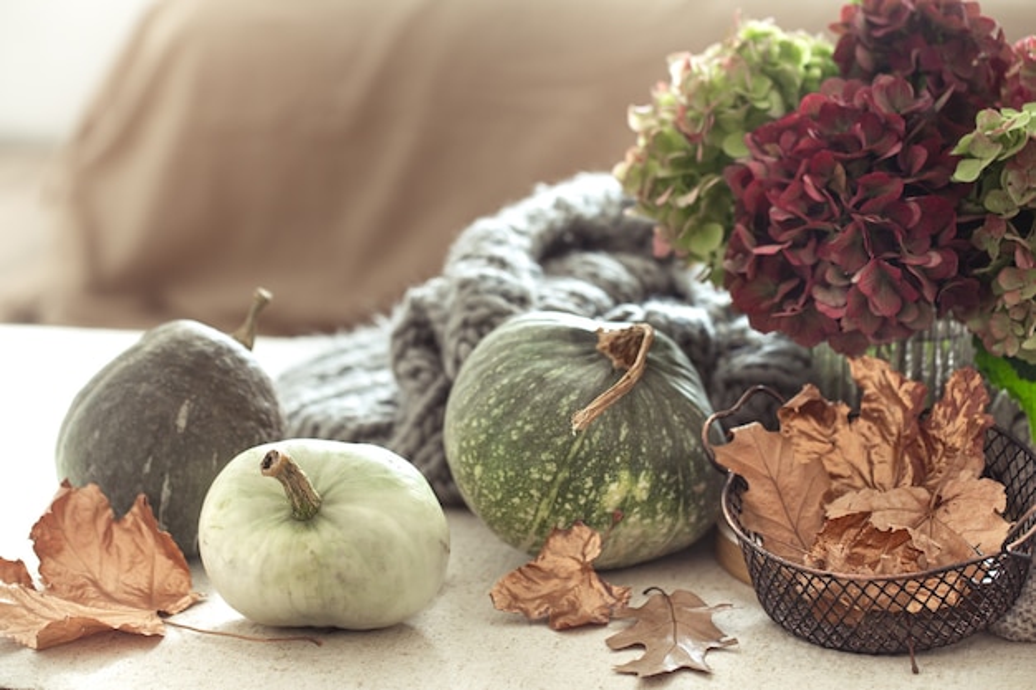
- the dried leaf pile at (874, 477) span across: 0.20 m
- the green pumpkin at (586, 464) breadth: 0.21 m
- the burgundy hydrangea flower at (846, 217) - width: 0.20 m
